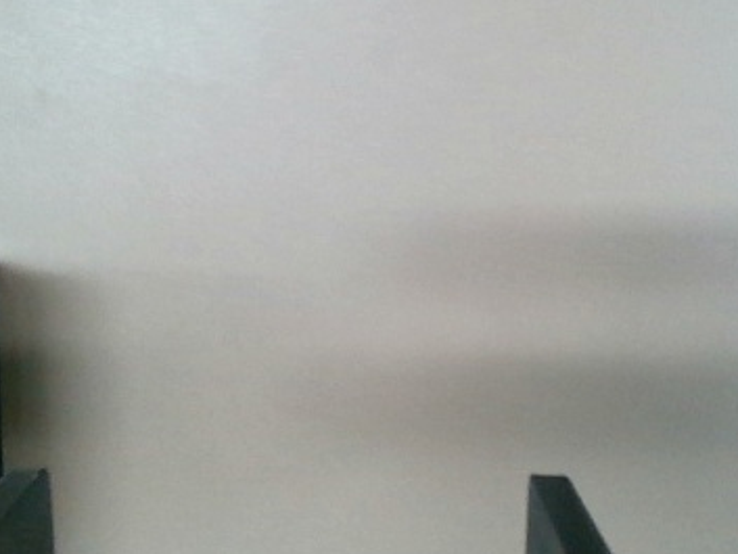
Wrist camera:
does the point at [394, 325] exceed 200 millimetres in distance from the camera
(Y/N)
Y

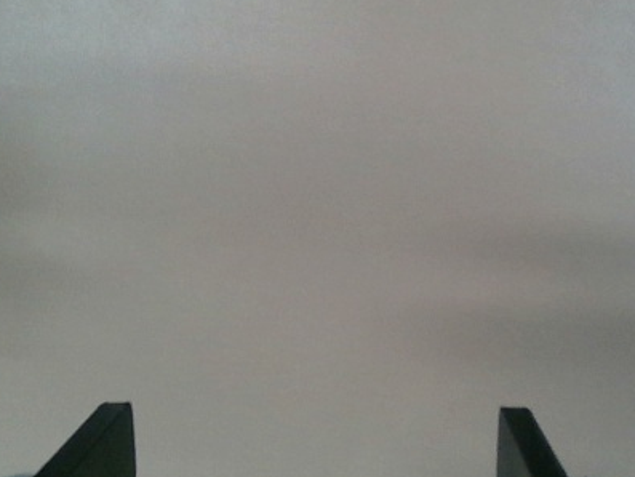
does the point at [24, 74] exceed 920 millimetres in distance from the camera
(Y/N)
N

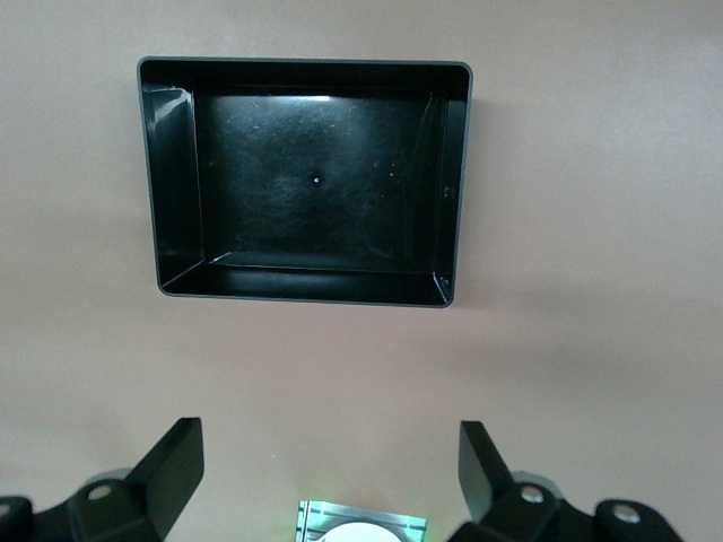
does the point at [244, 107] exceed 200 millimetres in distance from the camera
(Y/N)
Y

